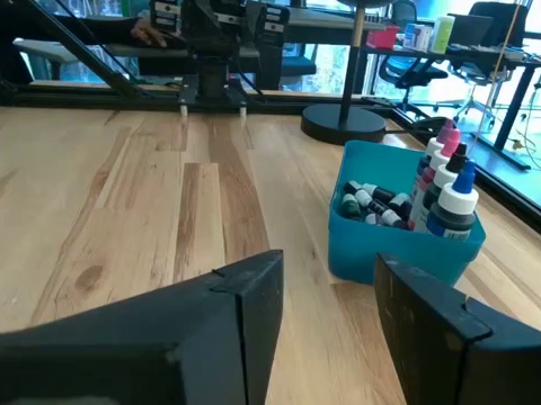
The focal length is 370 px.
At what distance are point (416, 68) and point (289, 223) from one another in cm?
293.9

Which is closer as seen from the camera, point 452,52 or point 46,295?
point 46,295

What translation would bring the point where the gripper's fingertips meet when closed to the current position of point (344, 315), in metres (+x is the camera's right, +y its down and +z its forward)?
(0.039, 0.069, 0.174)

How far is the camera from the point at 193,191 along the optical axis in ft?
1.431

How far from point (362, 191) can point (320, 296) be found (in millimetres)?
164

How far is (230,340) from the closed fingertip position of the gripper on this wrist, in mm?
56

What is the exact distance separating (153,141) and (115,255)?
0.270m

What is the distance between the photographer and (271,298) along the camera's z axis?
0.085 metres

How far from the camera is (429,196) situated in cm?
31.7

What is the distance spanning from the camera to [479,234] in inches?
10.77

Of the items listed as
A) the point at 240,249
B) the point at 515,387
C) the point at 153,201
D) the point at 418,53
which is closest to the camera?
the point at 515,387

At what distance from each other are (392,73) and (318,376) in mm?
3112

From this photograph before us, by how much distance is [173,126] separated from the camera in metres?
0.617

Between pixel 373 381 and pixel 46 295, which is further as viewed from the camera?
pixel 46 295

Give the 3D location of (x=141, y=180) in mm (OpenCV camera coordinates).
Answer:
(-154, -26, 453)

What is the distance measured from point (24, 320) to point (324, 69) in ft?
10.402

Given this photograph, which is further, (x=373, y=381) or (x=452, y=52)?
(x=452, y=52)

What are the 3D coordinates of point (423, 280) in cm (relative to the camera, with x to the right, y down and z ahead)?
(3.5, 1.8, 8.2)

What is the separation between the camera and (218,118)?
66.7cm

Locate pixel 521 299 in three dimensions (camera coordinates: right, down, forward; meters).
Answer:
(0.223, 0.087, 0.307)

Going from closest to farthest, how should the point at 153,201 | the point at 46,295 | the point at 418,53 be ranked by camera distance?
the point at 46,295
the point at 153,201
the point at 418,53

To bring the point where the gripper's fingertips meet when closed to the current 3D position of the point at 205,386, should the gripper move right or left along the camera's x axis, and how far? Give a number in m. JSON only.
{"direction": "left", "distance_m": 0.027}

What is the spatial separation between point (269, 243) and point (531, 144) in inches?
146.82

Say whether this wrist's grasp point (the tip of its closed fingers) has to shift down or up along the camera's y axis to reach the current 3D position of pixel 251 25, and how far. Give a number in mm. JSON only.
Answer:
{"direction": "up", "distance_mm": 258}

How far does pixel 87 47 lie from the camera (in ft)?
2.056

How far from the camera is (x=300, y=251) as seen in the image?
349 millimetres

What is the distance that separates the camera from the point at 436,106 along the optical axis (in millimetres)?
3420
